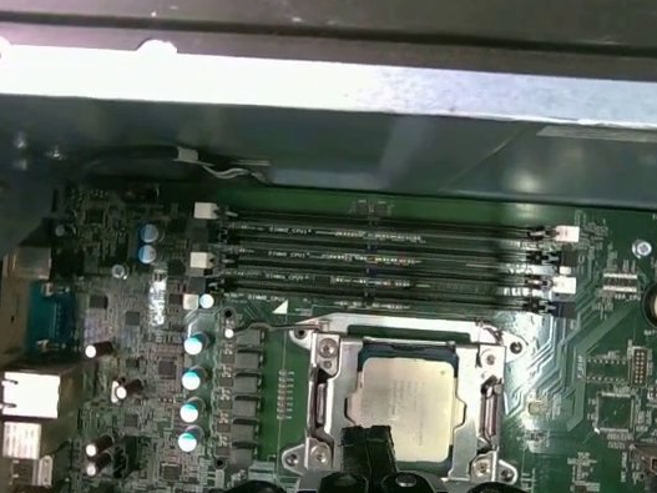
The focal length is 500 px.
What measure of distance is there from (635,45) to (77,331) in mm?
230

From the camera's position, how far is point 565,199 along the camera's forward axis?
200mm

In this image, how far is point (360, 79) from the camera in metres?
0.069

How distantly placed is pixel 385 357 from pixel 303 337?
0.122 feet

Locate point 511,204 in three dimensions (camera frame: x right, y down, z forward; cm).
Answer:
(8.0, -1.8, 21.4)

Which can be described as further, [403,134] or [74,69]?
[403,134]

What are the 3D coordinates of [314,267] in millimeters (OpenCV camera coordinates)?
(-6, 9, 219)

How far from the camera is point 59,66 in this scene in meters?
0.071

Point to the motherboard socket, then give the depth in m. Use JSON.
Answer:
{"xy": [326, 390], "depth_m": 0.213}

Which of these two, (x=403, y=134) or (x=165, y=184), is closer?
(x=403, y=134)

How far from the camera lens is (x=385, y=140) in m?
0.134

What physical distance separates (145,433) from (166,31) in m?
0.199

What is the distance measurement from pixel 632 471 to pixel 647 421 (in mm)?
23

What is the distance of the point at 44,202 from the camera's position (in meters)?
0.175

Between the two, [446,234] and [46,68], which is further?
[446,234]

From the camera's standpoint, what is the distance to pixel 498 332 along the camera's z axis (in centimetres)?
21.3

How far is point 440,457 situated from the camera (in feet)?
0.683

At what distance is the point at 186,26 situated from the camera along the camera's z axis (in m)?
0.070
